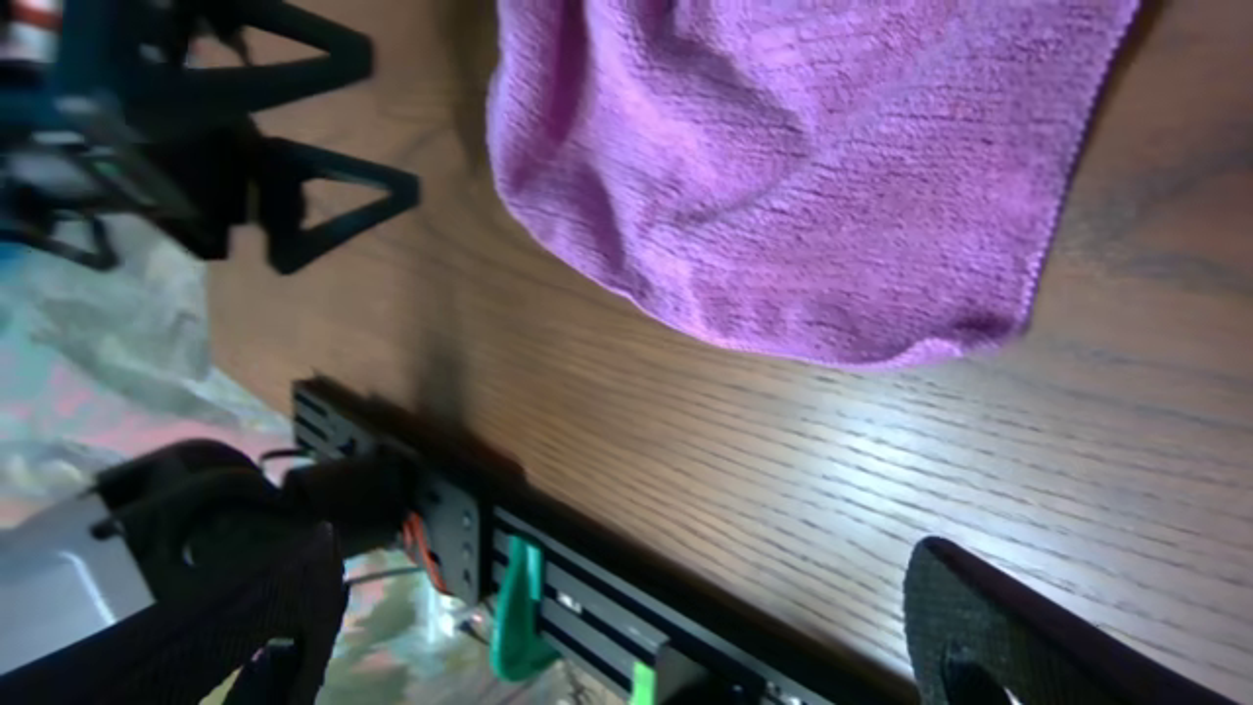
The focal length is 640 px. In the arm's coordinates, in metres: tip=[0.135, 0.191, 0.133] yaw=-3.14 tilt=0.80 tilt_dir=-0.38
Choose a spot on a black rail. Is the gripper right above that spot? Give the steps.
Black rail: pixel (568, 586)
Going straight down, the gripper lands at: (946, 409)
Offset right in the image ≈ -0.160 m
Offset up in the image ≈ -0.117 m
Image right, in the arm's axes = (cos(yaw), sin(yaw)) = (cos(-3.14), sin(-3.14)) = (-1.000, -0.002)
Image up, in the arm's axes = (-sin(yaw), cos(yaw)) = (0.002, -1.000)
Move = offset right × image right + offset up × image up = -0.160 × (-1.000, -0.002) + (-0.117) × (0.002, -1.000) = (0.160, 0.117) m
Target = tip + move = (0.135, 0.191) + (0.160, 0.117) = (0.295, 0.308) m
Length of the move = √(0.160² + 0.117²) = 0.198 m
Lined up (within 0.02 m)? 0.198 ≥ 0.02, so no
